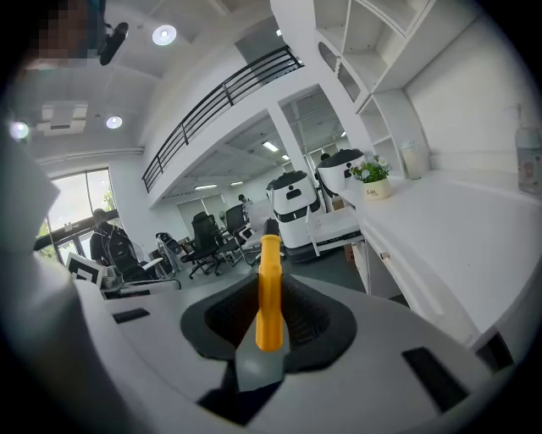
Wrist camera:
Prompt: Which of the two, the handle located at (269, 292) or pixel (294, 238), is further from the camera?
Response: Pixel (294, 238).

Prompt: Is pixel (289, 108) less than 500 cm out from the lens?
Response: Yes.

